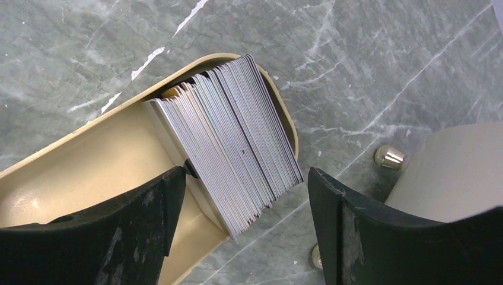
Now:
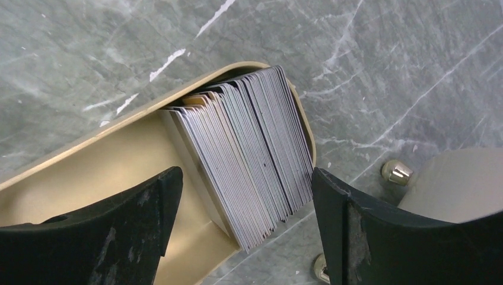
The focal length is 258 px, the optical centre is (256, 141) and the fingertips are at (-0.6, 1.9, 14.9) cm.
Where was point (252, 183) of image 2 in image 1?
[232, 169]
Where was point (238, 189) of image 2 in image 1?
[218, 176]
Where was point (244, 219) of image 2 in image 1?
[227, 205]
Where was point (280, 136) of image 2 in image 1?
[256, 122]
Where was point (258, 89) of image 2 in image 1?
[230, 78]
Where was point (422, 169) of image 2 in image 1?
[414, 152]
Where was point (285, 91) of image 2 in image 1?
[257, 79]
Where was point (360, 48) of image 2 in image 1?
[342, 37]
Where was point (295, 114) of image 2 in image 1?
[269, 100]
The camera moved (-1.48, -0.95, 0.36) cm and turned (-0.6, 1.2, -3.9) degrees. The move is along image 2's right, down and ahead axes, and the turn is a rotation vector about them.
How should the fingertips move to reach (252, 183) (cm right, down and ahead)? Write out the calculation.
In image 1: (232, 169)
Lens distortion: small
Corrected for the turn = (232, 169) rotated by (0.6, -1.2, 3.9) degrees = (225, 164)
Disparity in x = 225 − 252 = -27 px
Pixels from centre = 225 − 256 = -31 px
Depth = (focal length × move right − pixels from centre × move ahead) ÷ disparity = (258 × (-1.48) − (-31) × 0.36) ÷ (-27) = (-381.84 − (-11.16)) ÷ (-27) = -370.68 ÷ (-27) = 13.7 cm
Right of the camera = (x − centre x) × depth ÷ focal length = (252 − 256) × 13.7 ÷ 258 = -0.2 cm
Down from the camera = (y − centre y) × depth ÷ focal length = (183 − 141) × 13.7 ÷ 258 = 2.2 cm
From the fingertips = (right, down, depth) − fingertips = (-0.2, 2.2, 13.7) − (-0.6, 1.9, 14.9) = (0.4, 0.3, -1.2) cm
If I closed now, would that point be between the fingertips? yes
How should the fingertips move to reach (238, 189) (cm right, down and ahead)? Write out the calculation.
In image 1: (218, 176)
Lens distortion: small
Corrected for the turn = (218, 176) rotated by (0.6, -1.2, 3.9) degrees = (210, 171)
Disparity in x = 210 − 238 = -28 px
Pixels from centre = 210 − 256 = -46 px
Depth = (focal length × move right − pixels from centre × move ahead) ÷ disparity = (258 × (-1.48) − (-46) × 0.36) ÷ (-28) = (-381.84 − (-16.56)) ÷ (-28) = -365.28 ÷ (-28) = 13.0 cm
Right of the camera = (x − centre x) × depth ÷ focal length = (238 − 256) × 13.0 ÷ 258 = -0.9 cm
Down from the camera = (y − centre y) × depth ÷ focal length = (189 − 141) × 13.0 ÷ 258 = 2.4 cm
From the fingertips = (right, down, depth) − fingertips = (-0.9, 2.4, 13.0) − (-0.6, 1.9, 14.9) = (-0.3, 0.5, -1.9) cm
If I closed now, would that point be between the fingertips? maybe
